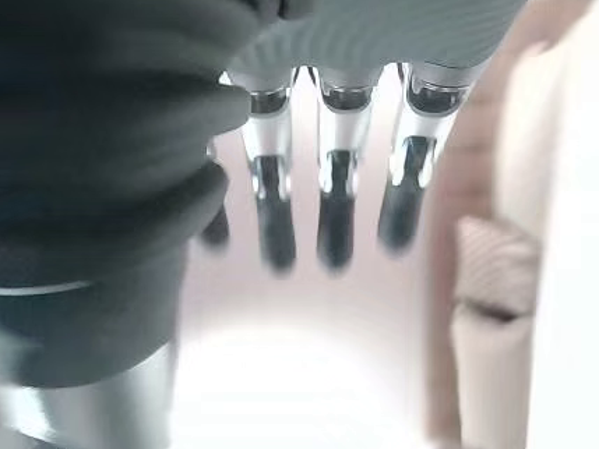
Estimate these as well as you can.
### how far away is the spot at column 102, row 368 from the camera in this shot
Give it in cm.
6.6 centimeters

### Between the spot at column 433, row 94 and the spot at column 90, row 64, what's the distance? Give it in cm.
10.0 centimeters

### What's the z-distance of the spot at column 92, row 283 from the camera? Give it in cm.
6.1 centimeters

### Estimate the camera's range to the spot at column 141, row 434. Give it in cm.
8.3 centimeters

